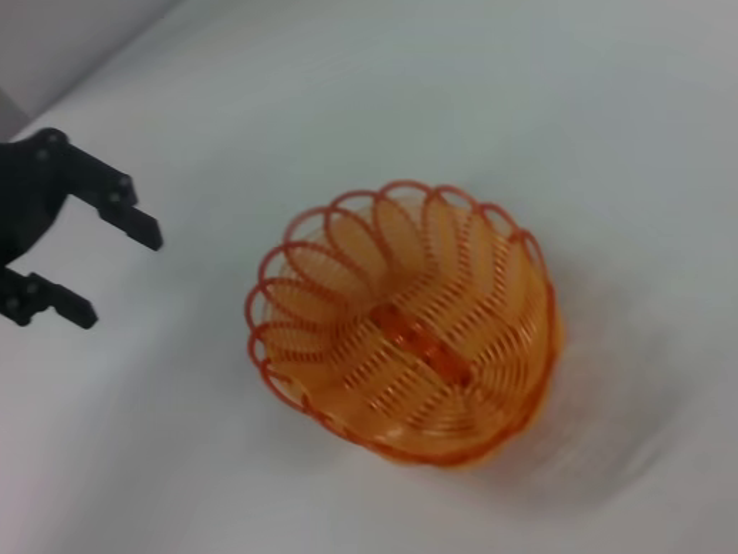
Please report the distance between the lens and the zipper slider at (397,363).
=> I don't see any zipper slider in this image.
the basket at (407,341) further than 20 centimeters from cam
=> yes
